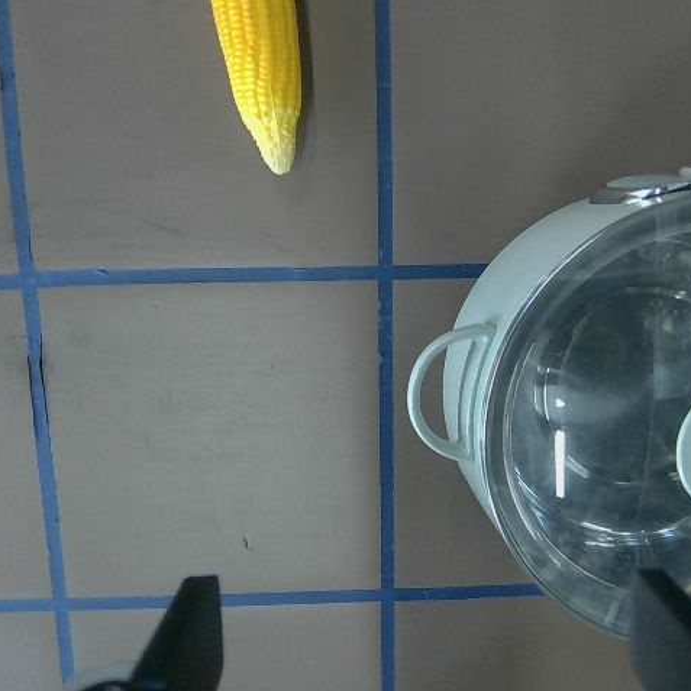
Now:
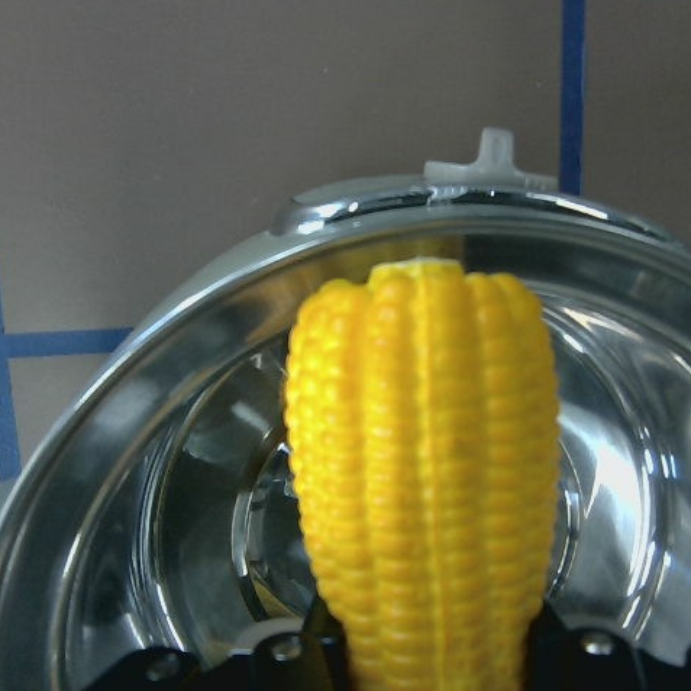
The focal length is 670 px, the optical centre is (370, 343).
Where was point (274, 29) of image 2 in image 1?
[565, 86]
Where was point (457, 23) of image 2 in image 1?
[675, 82]
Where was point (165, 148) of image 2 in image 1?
[496, 156]
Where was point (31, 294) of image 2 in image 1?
[410, 242]
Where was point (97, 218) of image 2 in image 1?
[453, 197]
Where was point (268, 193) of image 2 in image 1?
[554, 184]
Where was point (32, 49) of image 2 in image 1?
[426, 97]
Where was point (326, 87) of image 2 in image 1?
[594, 120]
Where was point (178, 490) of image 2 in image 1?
hidden
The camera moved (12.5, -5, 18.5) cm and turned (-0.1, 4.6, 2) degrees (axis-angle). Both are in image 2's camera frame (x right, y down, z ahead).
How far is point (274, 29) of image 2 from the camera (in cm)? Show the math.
Same point in image 1: (565, 86)
Lens distortion: small
Without the rotation = (565, 86) rotated by (0.1, -4.6, -2) degrees = (499, 84)
Parallax in x = 499 − 274 = 225 px
Pixels from centre = 499 − 370 = 129 px
Depth = (focal length × move right − pixels from centre × move ahead) ÷ parallax = (670 × 12.5 − 129 × 18.5) ÷ 225 = (8375 − 2386.5) ÷ 225 = 5988.5 ÷ 225 = 26.6 cm
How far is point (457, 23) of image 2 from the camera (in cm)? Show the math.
Same point in image 1: (675, 82)
Lens distortion: small
Without the rotation = (675, 82) rotated by (0.1, -4.6, -2) degrees = (604, 80)
Parallax in x = 604 − 457 = 147 px
Pixels from centre = 604 − 370 = 234 px
Depth = (focal length × move right − pixels from centre × move ahead) ÷ parallax = (670 × 12.5 − 234 × 18.5) ÷ 147 = (8375 − 4329) ÷ 147 = 4046 ÷ 147 = 27.5 cm
